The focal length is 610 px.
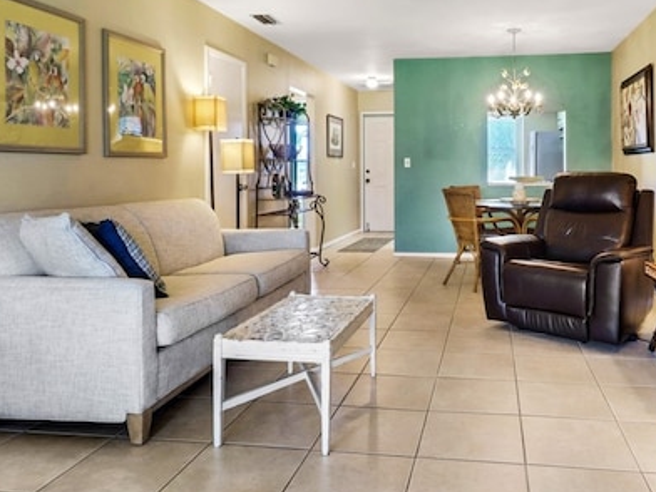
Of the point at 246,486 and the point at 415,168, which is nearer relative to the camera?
the point at 246,486

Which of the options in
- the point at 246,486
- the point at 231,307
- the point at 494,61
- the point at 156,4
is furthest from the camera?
the point at 494,61

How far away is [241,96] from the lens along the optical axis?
18.4 feet

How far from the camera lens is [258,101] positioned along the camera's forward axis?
5.99m

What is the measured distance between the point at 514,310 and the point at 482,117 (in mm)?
3753

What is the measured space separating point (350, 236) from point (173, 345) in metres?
6.92

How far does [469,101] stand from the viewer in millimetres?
7069

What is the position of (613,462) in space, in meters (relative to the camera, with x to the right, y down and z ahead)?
(1.01, 0.76, 2.18)

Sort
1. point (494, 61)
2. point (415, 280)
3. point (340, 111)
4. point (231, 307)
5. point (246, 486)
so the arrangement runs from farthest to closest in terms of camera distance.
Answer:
point (340, 111), point (494, 61), point (415, 280), point (231, 307), point (246, 486)

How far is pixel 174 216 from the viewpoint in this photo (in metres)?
3.93

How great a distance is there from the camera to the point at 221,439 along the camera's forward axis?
244 cm

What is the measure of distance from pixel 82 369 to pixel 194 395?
713 mm

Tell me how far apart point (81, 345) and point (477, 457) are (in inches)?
59.9

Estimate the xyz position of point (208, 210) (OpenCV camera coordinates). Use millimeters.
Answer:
(-851, -263, 4428)

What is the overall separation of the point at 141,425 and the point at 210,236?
1972mm

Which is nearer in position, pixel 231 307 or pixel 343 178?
pixel 231 307

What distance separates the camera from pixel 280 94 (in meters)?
6.58

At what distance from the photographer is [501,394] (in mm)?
2864

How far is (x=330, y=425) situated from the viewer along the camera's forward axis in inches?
96.9

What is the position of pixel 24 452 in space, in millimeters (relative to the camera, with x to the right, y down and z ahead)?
(-1124, 761, 2396)

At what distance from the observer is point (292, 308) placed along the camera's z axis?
9.59ft

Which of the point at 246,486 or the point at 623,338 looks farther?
the point at 623,338

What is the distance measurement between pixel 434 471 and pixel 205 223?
102 inches
